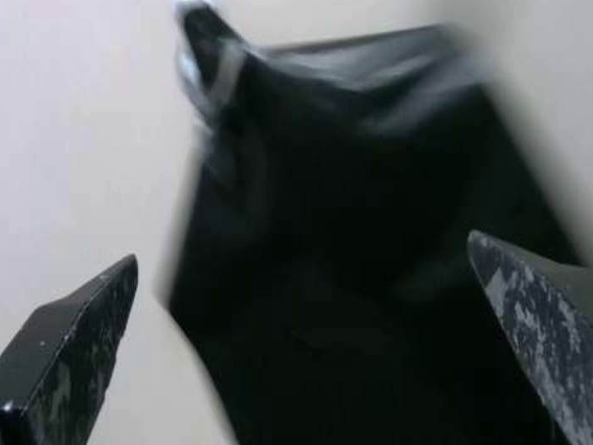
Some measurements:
Query: How far does the spot at (488, 399) sit from the trash bag at (339, 188)?
Result: 15.9 centimetres
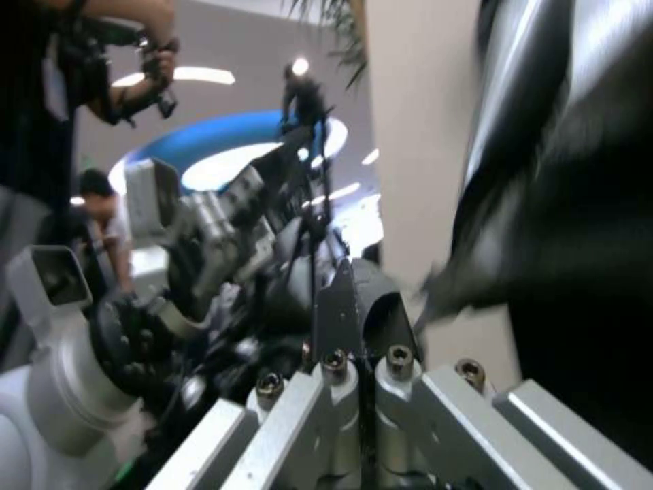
Query: How far does the spot at (458, 31) sit from the spot at (433, 70)?
Result: 7.8 centimetres
